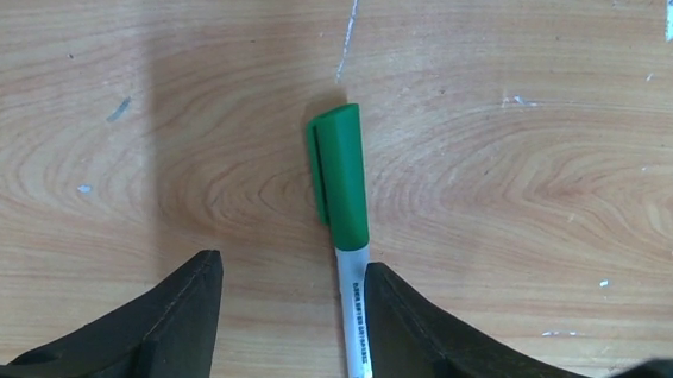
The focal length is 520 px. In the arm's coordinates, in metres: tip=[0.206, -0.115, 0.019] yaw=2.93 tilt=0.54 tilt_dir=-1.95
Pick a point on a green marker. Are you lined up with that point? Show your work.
Green marker: pixel (334, 127)
Spot straight below the gripper: (288, 253)
Gap right in the image ~ 0.011 m
Gap up in the image ~ 0.041 m
Image right, in the arm's axes = (cos(yaw), sin(yaw)) = (cos(2.93), sin(2.93)) = (-0.978, 0.210)
Image up, in the arm's axes = (-sin(yaw), cos(yaw)) = (-0.210, -0.978)
Move = gap right * image right + gap up * image up = 0.011 * (-0.978, 0.210) + 0.041 * (-0.210, -0.978) = (-0.019, -0.038) m
Goal = tip + move = (0.206, -0.115) + (-0.019, -0.038) = (0.187, -0.153) m
Distance to move = sqrt((-0.019)**2 + (-0.038)**2) = 0.042 m
Lined up (within 0.02 m)? 0.042 >= 0.02, so no
